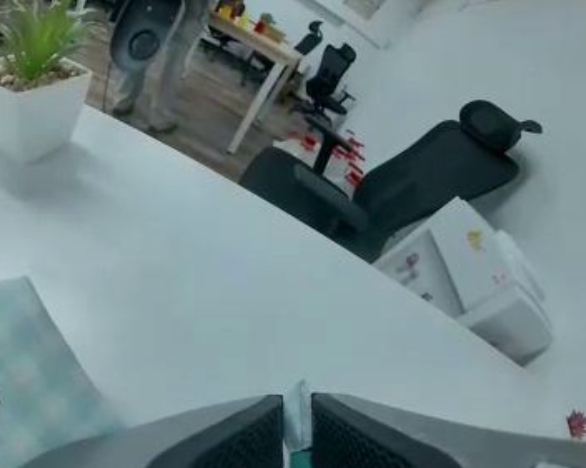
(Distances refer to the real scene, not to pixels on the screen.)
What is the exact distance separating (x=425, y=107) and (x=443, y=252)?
1.478 meters

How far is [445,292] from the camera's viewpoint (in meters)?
0.441

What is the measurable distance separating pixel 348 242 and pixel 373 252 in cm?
9.6

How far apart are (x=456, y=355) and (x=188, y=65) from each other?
352.8 centimetres

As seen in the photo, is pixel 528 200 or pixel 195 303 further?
pixel 528 200

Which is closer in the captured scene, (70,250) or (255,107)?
(70,250)

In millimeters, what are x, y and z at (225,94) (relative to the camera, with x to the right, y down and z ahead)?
(-724, -1529, 2588)

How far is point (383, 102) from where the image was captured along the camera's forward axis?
230.8cm

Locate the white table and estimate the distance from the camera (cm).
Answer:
(202, 287), 12.1 cm

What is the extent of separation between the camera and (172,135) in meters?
1.575

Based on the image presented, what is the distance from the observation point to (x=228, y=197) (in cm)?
18.0

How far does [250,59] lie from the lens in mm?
3373

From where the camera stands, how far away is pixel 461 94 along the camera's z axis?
1219mm

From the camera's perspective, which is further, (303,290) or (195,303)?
(303,290)

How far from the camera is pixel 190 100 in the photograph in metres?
2.068

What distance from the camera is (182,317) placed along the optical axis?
0.344 feet

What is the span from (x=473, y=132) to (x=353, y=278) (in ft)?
2.975

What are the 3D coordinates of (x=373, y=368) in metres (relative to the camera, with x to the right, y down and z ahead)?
(0.053, 0.088, 0.148)
